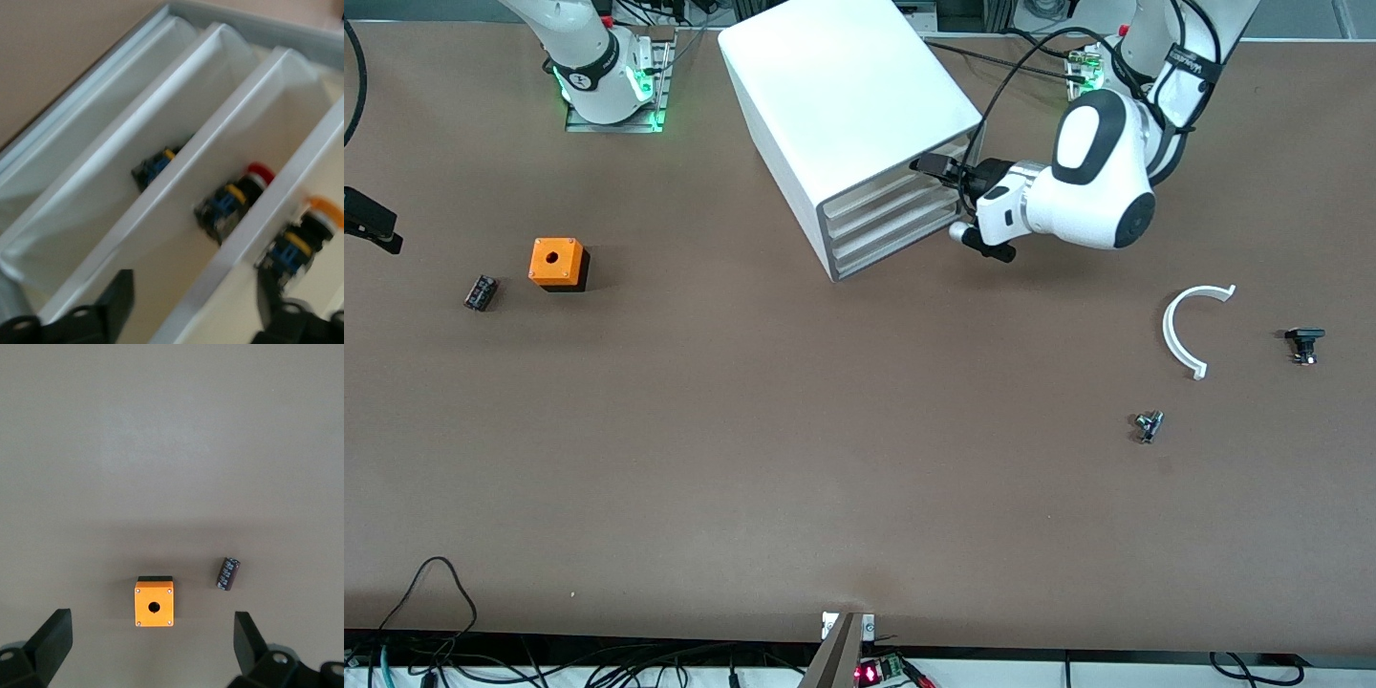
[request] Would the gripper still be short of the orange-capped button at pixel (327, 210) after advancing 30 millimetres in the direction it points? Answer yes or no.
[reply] yes
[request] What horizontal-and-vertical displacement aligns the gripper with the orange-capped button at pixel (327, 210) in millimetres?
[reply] 99 to the right, 30 up
